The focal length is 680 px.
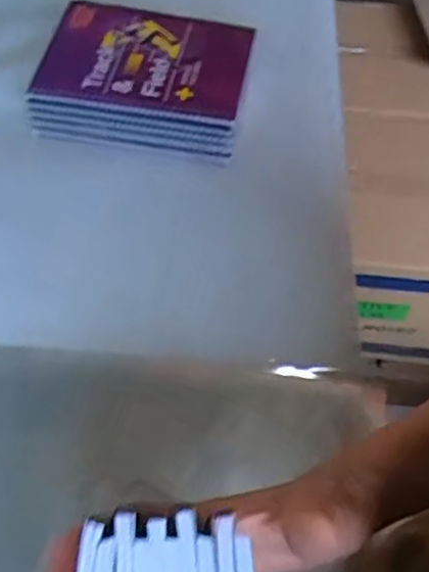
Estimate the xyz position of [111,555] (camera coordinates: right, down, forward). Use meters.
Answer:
(-0.038, 0.099, 0.253)

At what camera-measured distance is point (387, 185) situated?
1.08m

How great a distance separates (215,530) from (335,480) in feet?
0.32

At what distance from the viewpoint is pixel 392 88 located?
1.21 metres

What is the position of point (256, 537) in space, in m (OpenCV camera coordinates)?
(0.018, 0.111, 0.305)

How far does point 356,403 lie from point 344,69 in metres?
0.92

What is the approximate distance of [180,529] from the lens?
260 millimetres

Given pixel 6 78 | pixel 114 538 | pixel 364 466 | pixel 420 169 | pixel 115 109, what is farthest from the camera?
pixel 420 169

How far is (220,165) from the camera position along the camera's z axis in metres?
0.64

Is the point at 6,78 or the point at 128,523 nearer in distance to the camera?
the point at 128,523

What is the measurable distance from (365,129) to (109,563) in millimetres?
1070

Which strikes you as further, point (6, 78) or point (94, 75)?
point (6, 78)

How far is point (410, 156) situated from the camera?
3.902ft

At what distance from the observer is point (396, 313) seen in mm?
1126

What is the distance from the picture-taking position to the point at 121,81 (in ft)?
2.05

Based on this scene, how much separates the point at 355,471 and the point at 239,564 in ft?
0.35

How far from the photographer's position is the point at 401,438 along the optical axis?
0.35 m

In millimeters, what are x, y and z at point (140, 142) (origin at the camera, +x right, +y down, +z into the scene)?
(-70, -136, 636)

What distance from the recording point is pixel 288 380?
514 mm

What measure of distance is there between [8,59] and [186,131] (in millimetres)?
246

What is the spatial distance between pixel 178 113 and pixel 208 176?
0.07 m

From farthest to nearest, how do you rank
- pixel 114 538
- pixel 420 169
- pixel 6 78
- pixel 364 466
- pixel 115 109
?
pixel 420 169 > pixel 6 78 > pixel 115 109 > pixel 364 466 > pixel 114 538

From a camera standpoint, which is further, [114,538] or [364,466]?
[364,466]
